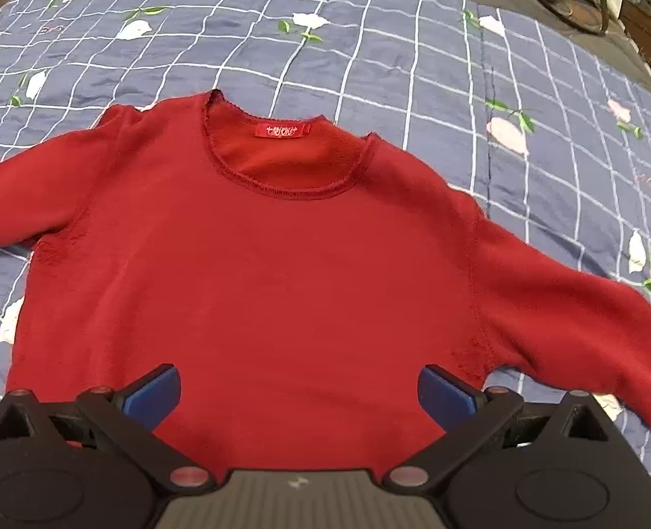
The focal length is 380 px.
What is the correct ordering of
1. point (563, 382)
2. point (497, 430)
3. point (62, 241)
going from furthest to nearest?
point (62, 241) → point (563, 382) → point (497, 430)

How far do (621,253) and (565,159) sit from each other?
12.2 centimetres

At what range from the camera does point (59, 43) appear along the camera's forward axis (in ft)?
1.30

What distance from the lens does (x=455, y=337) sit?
0.27 metres

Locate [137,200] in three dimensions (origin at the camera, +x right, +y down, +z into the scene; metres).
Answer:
(-0.170, -0.060, 0.306)

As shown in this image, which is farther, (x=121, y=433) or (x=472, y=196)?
(x=472, y=196)

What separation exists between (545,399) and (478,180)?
0.682 ft

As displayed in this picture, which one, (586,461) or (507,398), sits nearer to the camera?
(586,461)

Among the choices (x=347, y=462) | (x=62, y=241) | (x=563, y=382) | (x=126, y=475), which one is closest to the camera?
(x=126, y=475)

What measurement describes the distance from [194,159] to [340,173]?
13.7cm

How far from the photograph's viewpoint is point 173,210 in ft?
1.00

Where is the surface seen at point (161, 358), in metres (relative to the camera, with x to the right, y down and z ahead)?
(-0.120, 0.069, 0.251)

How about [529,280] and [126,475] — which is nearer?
[126,475]

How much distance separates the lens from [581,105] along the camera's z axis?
1.281 ft

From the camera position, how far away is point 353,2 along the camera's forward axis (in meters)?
0.43

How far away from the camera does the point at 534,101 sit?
0.38m

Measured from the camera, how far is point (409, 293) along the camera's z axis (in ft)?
0.93

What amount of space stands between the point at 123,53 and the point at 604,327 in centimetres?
63.1

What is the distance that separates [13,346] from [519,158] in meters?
0.52

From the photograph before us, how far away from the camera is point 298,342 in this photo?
10.42 inches

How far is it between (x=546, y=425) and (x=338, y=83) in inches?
14.63

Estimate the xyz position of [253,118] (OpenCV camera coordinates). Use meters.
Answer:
(-0.069, -0.146, 0.347)

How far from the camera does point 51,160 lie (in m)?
0.31
